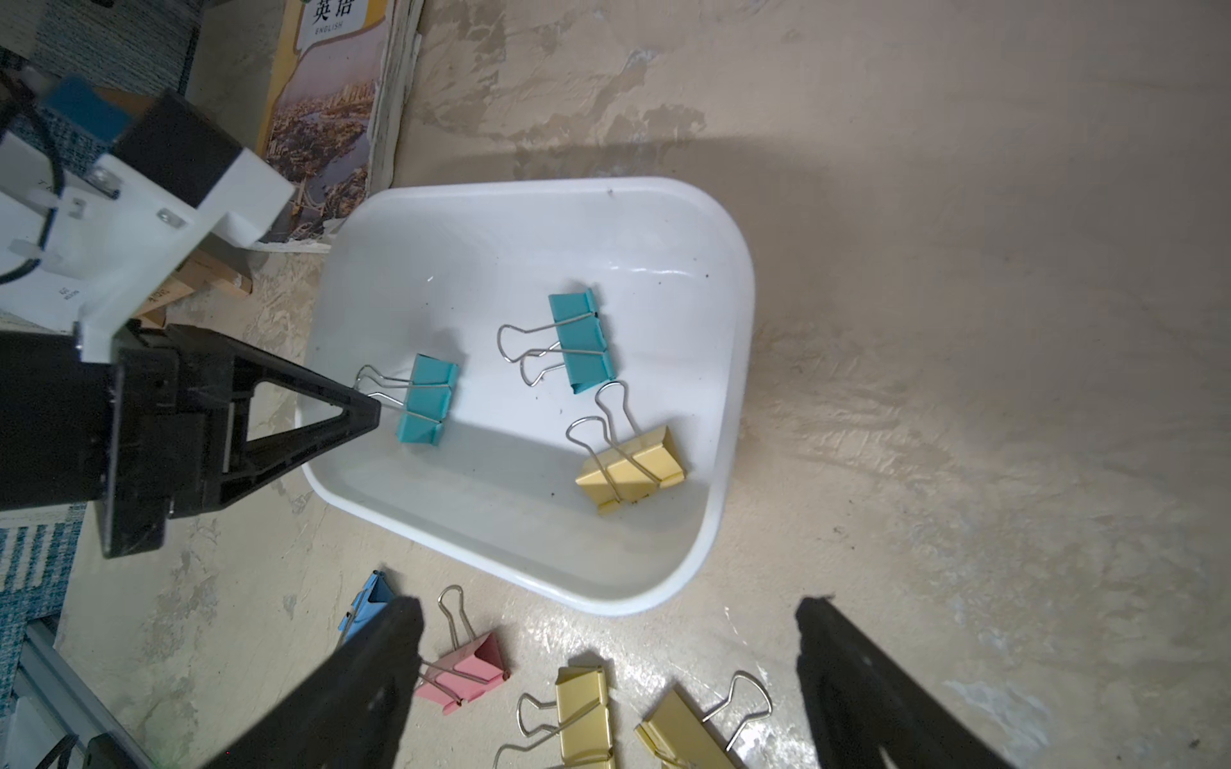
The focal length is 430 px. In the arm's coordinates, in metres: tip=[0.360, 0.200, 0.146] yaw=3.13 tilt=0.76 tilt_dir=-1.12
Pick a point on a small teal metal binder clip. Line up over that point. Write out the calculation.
Small teal metal binder clip: pixel (587, 364)
Where the gripper would land: (683, 569)
Offset right in the picture ~ -0.064 m
Offset up in the picture ~ 0.086 m
Picture right, in the arm's axes = (cos(yaw), sin(yaw)) = (cos(3.13), sin(3.13)) = (-1.000, 0.012)
Picture up, in the arm's axes = (-sin(yaw), cos(yaw)) = (-0.012, -1.000)
Move = offset right * picture right + offset up * picture up = -0.064 * (-1.000, 0.012) + 0.086 * (-0.012, -1.000) = (0.063, -0.087) m
Target = tip + move = (0.360, 0.200) + (0.063, -0.087) = (0.423, 0.113) m
Distance to move = sqrt(0.063**2 + (-0.087)**2) = 0.107 m
Lined up before the move (within 0.02 m)? 0.107 >= 0.02, so no
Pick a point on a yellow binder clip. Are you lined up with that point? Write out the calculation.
Yellow binder clip: pixel (638, 468)
Where the gripper would land: (683, 569)
Offset right in the picture ~ -0.031 m
Offset up in the picture ~ 0.034 m
Picture right, in the arm's axes = (cos(yaw), sin(yaw)) = (cos(3.13), sin(3.13)) = (-1.000, 0.012)
Picture up, in the arm's axes = (-sin(yaw), cos(yaw)) = (-0.012, -1.000)
Move = offset right * picture right + offset up * picture up = -0.031 * (-1.000, 0.012) + 0.034 * (-0.012, -1.000) = (0.031, -0.034) m
Target = tip + move = (0.360, 0.200) + (0.031, -0.034) = (0.391, 0.166) m
Distance to move = sqrt(0.031**2 + (-0.034)**2) = 0.046 m
Lined up (within 0.02 m)? 0.046 >= 0.02, so no
